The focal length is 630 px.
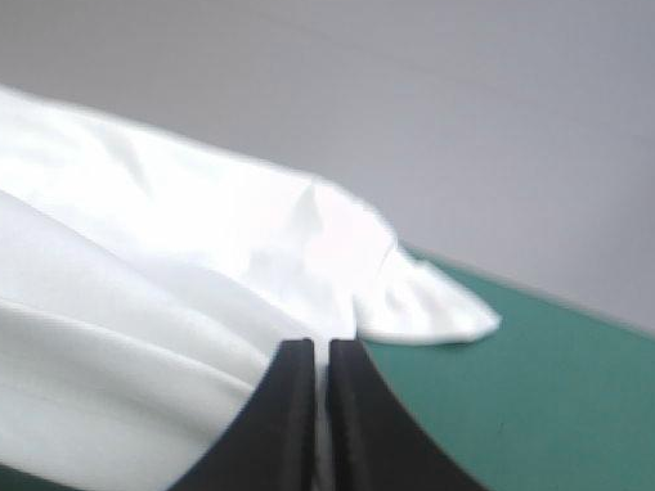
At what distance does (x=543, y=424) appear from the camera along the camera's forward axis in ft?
1.52

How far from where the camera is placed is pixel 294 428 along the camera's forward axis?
87 millimetres

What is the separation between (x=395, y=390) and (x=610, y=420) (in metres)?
0.16

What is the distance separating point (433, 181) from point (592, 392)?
24.6 centimetres

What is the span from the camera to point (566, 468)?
1.454ft

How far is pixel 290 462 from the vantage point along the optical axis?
7.9 centimetres

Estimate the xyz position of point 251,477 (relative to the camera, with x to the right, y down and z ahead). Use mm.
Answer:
(-9, 27, 75)

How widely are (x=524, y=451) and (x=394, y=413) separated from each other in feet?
1.29

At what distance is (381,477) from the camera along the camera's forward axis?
2.96 inches

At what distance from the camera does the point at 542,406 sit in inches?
18.64

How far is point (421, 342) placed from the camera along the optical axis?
1.606 feet

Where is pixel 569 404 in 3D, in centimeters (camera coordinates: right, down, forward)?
(17.7, 11.6, 48.0)

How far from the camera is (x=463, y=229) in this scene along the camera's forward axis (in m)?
0.60

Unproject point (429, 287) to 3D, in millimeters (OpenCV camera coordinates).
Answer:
(82, 34, 517)

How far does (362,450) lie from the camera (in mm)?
82

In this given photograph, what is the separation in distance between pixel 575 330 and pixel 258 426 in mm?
491

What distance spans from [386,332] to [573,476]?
0.15 m

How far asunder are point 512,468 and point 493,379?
0.07 metres
